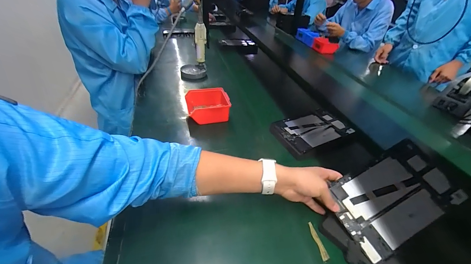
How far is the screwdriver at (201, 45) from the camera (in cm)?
82.1
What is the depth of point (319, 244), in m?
0.406
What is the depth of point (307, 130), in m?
0.662
